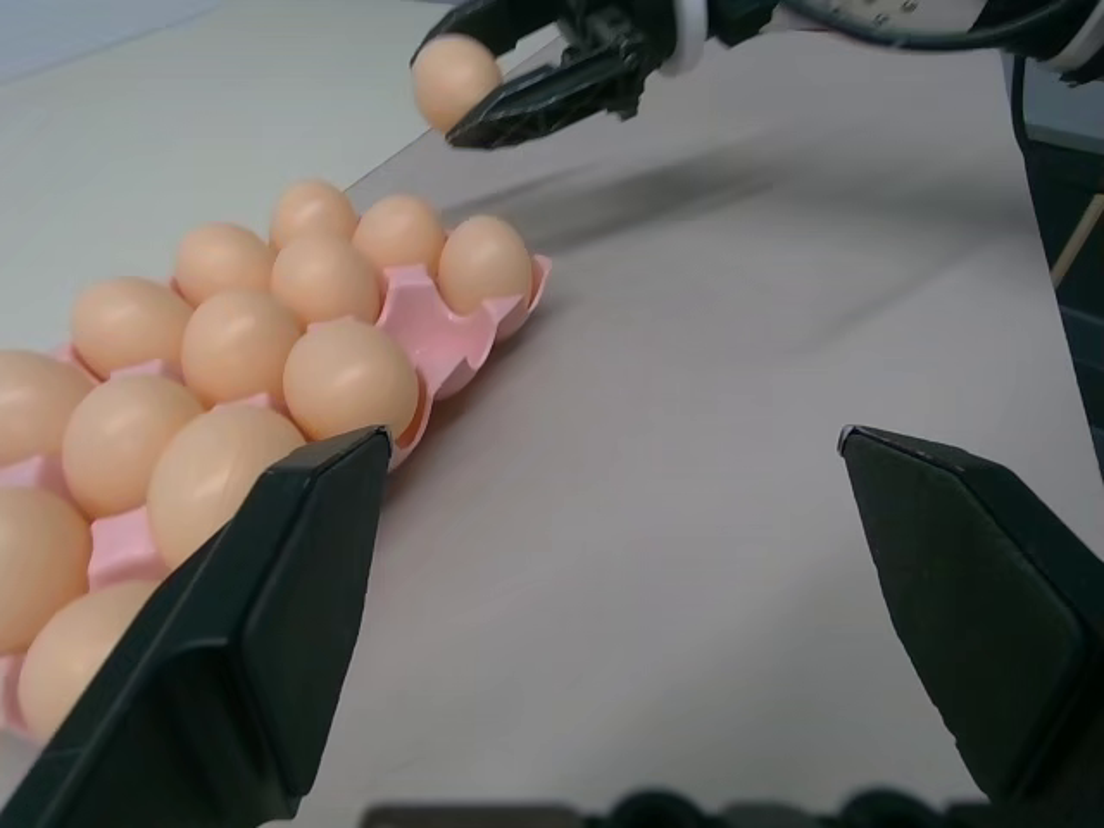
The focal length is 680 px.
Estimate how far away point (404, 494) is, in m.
0.242
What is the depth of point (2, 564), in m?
0.174
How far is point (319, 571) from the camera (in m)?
0.073
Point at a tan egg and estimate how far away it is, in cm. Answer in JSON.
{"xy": [204, 475], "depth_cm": 18.1}
